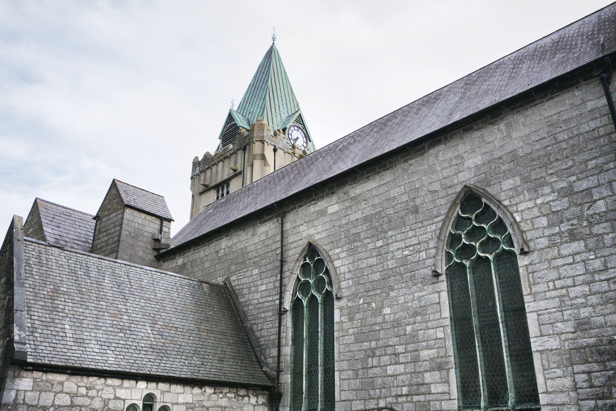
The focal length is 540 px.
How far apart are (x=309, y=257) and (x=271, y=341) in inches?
94.6

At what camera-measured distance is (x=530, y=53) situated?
12.3 meters

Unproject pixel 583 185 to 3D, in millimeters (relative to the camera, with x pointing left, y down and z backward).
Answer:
(-4603, -340, -8946)

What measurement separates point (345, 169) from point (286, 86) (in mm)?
29578

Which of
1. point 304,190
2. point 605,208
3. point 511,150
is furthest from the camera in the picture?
point 304,190

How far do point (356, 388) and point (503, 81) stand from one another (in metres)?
7.36

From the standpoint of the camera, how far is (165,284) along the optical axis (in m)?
14.3

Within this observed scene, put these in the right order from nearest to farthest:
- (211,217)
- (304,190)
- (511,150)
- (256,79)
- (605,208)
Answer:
1. (605,208)
2. (511,150)
3. (304,190)
4. (211,217)
5. (256,79)

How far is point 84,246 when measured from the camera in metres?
19.6

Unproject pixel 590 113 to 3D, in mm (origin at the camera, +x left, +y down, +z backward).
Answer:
(-4899, -1585, -9332)

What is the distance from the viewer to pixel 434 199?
1110 centimetres

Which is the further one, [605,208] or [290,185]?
[290,185]

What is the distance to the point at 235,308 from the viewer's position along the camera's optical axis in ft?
49.4

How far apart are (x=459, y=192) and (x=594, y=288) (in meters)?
3.21

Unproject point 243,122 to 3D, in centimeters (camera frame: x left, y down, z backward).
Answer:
(453, -584, -3799)

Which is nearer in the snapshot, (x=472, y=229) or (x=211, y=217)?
(x=472, y=229)

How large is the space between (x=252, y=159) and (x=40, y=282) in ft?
73.0

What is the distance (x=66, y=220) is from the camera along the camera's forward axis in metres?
19.7

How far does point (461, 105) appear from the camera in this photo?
1231cm

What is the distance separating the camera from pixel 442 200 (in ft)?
35.9

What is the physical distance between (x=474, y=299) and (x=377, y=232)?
2.75 metres

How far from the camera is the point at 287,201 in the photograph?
1454 centimetres

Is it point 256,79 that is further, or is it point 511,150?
point 256,79
